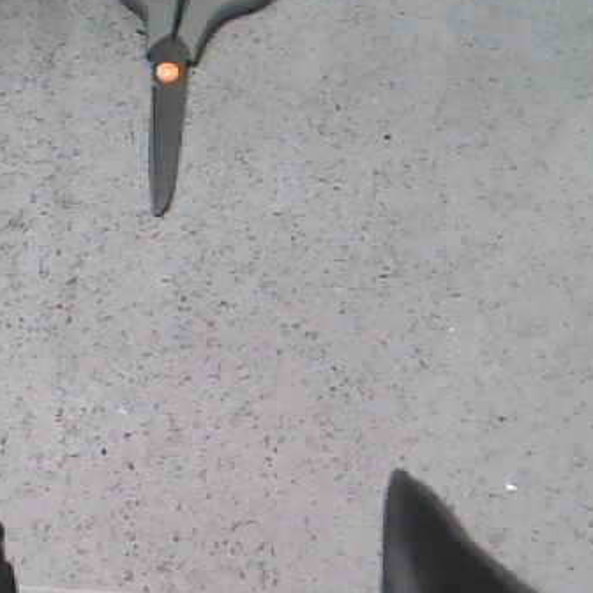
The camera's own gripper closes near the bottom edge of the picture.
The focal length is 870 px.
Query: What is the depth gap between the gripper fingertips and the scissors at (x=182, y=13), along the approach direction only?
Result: Only counting the approach direction, the scissors at (x=182, y=13) is forward of the fingertip plane by 0.348 m.
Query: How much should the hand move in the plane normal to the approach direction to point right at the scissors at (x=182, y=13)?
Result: In the end effector's frame, pointing the fingers straight at the scissors at (x=182, y=13) calls for a shift of 0.008 m left and 0.070 m up.
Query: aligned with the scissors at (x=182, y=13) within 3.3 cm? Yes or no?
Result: no
